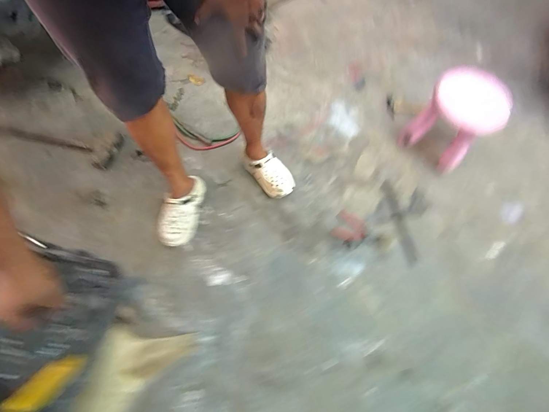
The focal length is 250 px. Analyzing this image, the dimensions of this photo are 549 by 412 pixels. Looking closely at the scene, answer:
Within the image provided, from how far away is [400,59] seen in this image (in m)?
1.39

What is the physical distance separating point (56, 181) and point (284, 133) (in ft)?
3.25

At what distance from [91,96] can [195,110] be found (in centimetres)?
48.9

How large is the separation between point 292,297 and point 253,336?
7.41 inches

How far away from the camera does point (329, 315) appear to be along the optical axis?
0.90 metres

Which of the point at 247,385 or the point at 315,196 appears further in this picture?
the point at 315,196

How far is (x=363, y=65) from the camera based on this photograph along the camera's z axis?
1.39 meters

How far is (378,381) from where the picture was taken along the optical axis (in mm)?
840

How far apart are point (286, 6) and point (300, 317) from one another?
1.75 m

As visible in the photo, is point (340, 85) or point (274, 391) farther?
point (340, 85)

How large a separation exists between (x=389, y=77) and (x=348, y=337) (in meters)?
1.27

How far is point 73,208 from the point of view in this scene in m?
1.00

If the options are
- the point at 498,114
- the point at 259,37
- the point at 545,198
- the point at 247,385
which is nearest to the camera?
the point at 259,37

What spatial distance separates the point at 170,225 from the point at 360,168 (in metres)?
0.83

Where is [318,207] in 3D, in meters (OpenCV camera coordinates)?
(0.183, 0.007, 1.065)

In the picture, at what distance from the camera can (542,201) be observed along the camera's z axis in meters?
1.11

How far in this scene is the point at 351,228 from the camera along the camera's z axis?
3.337 ft

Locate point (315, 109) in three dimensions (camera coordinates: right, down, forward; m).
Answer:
(0.197, -0.466, 1.230)

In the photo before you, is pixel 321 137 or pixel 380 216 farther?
pixel 321 137

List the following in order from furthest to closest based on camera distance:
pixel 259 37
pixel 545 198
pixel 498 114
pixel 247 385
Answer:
pixel 545 198 → pixel 498 114 → pixel 247 385 → pixel 259 37

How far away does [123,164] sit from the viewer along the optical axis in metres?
1.08

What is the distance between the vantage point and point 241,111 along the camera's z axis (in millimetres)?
809

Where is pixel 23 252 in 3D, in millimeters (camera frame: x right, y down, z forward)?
(-381, 71, 386)
